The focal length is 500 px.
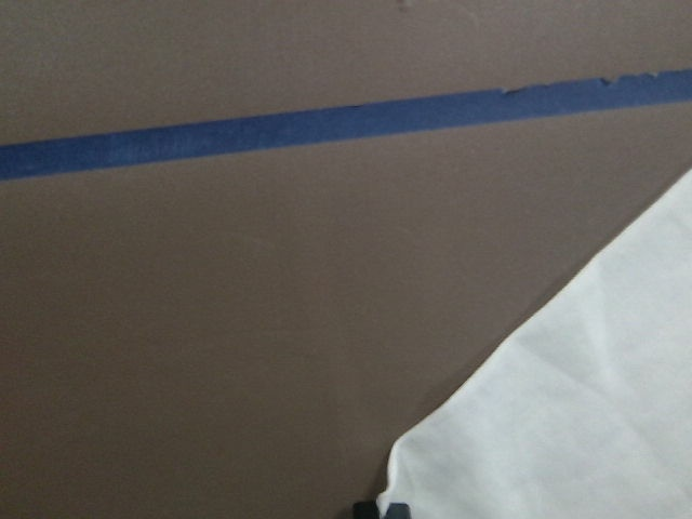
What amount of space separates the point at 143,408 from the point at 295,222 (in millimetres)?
72

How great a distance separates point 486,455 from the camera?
15.6cm

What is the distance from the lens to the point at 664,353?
0.158 meters

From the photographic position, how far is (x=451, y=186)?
0.499 ft

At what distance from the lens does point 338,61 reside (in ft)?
0.487

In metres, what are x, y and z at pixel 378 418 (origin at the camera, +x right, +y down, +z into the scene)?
(0.010, 0.048, 0.154)

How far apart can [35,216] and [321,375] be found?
96 mm

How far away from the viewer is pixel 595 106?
15.4 cm

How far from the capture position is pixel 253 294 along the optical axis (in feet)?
0.492

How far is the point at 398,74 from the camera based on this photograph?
150 millimetres

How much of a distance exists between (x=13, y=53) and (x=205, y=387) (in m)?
0.111

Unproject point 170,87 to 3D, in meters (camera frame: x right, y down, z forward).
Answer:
(-0.051, -0.051, 0.146)

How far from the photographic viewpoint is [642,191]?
0.511 feet

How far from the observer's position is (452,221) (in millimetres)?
153

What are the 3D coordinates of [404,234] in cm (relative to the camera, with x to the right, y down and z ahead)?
(1.8, -0.9, 15.2)

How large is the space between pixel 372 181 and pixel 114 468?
0.115 meters

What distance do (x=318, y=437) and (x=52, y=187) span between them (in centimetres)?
10.7

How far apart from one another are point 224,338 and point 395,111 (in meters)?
0.085
